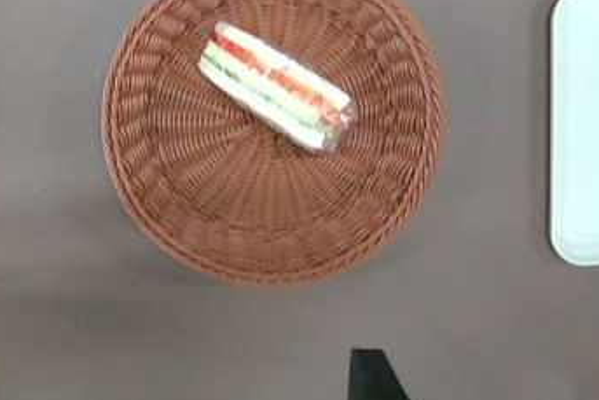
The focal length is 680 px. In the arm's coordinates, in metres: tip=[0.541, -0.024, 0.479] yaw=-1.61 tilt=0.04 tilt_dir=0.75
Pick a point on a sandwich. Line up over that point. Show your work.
Sandwich: pixel (276, 86)
Spot straight below the gripper: (204, 129)
Offset right in the image ≈ 0.059 m
Offset up in the image ≈ 0.044 m
Image right, in the arm's axes = (cos(yaw), sin(yaw)) = (cos(-1.61), sin(-1.61)) = (-0.039, -0.999)
Image up, in the arm's axes = (-sin(yaw), cos(yaw)) = (0.999, -0.039)
Move = offset right × image right + offset up × image up = 0.059 × (-0.039, -0.999) + 0.044 × (0.999, -0.039) = (0.042, -0.061) m
Goal = tip + move = (0.541, -0.024) + (0.042, -0.061) = (0.583, -0.085) m
Distance to move = √(0.042² + (-0.061)²) = 0.074 m
Lined up to begin with (within 0.02 m)? 0.074 ≥ 0.02, so no
